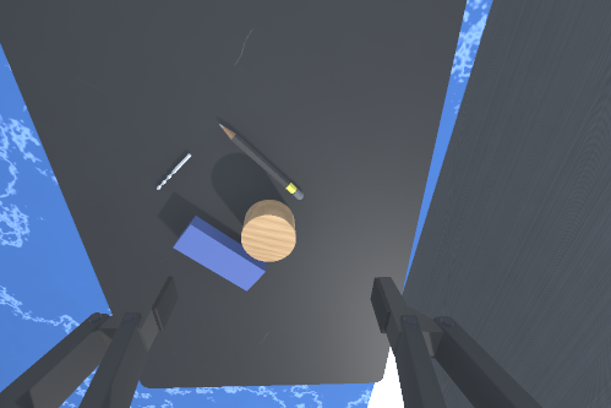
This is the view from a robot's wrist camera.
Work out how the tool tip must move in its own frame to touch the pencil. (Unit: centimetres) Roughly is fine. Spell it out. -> left: two centimetres / up: two centimetres / forward: fourteen centimetres
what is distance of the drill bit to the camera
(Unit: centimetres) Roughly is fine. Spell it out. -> twenty-seven centimetres
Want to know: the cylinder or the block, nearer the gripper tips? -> the cylinder
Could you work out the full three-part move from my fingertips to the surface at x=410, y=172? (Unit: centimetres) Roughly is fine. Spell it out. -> right: twelve centimetres / up: one centimetre / forward: fifteen centimetres
